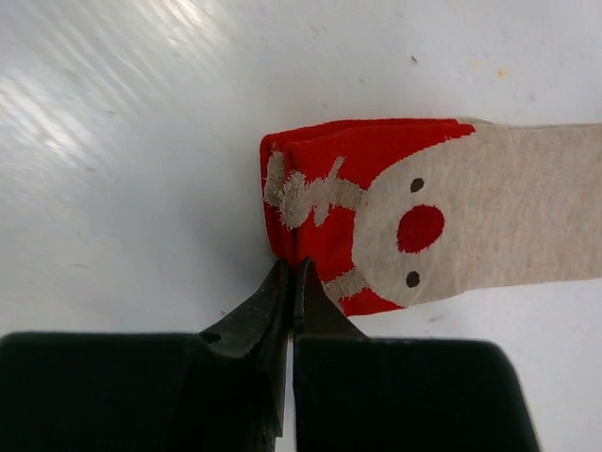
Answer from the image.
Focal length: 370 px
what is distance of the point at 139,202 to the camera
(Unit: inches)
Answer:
About 5 in.
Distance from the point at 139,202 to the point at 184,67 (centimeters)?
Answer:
About 5 cm.
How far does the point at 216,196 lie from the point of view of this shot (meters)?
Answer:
About 0.14 m.
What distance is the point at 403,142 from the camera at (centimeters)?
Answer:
About 14 cm.
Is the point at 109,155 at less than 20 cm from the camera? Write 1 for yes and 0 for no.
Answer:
1
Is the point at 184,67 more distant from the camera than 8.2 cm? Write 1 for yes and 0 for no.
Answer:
1
